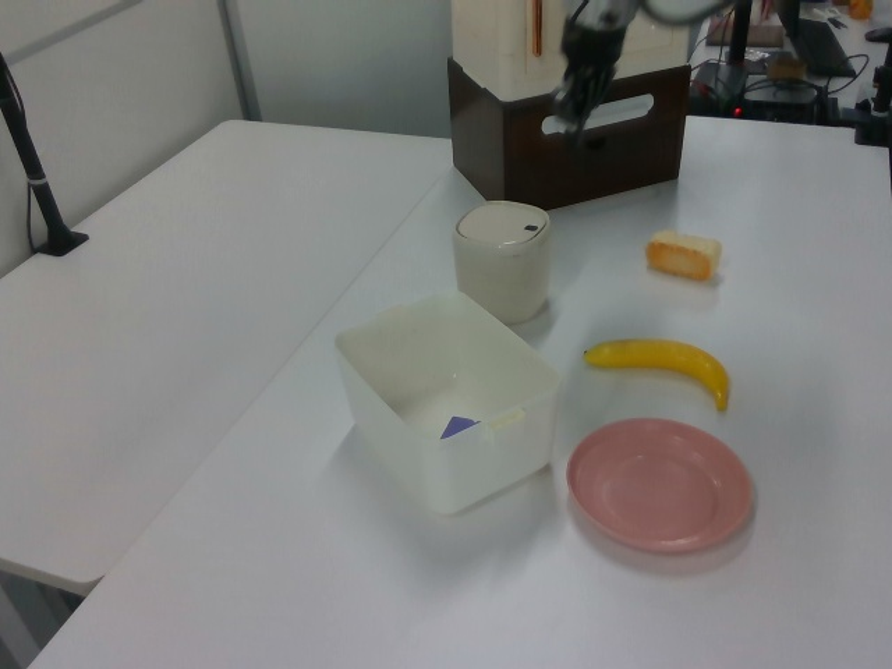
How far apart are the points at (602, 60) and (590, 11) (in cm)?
6.6
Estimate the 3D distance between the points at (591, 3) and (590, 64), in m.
0.078
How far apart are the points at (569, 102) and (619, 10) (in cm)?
12.3
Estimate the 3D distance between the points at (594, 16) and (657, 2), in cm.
13.1
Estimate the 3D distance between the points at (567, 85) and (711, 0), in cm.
23.5
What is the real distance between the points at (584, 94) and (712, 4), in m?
0.242
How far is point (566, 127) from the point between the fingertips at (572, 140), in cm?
2.9
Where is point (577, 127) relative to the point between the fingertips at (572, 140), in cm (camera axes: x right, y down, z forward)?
0.3, -1.0, -2.7
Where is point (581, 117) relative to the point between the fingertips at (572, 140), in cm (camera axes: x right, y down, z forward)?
0.6, -1.8, -4.5
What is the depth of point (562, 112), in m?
1.061
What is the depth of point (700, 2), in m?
0.835
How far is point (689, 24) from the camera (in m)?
0.868
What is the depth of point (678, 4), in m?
0.840
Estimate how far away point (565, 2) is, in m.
0.992
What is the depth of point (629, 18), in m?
0.979
